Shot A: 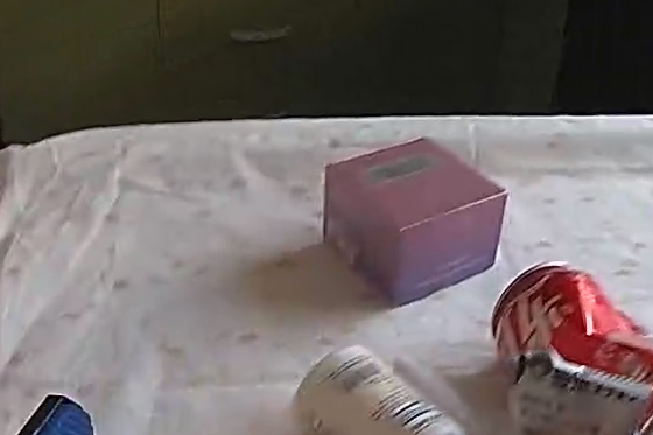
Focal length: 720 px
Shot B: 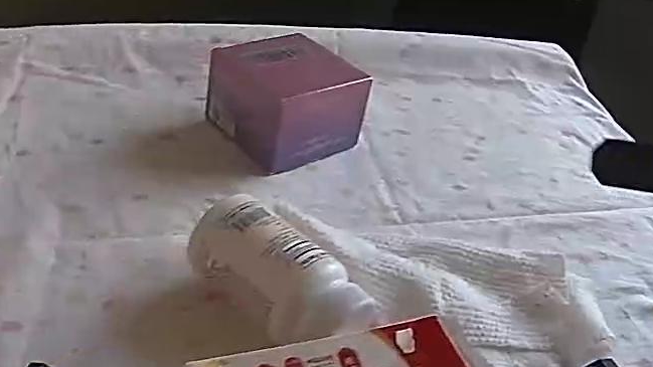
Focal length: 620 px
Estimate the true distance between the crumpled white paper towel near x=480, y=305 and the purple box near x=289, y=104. About 159 millimetres.
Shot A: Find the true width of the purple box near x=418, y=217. About 109 millimetres.
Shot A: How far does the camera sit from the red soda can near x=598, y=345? About 294 millimetres.
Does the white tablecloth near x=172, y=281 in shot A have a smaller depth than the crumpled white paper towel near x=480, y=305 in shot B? No.
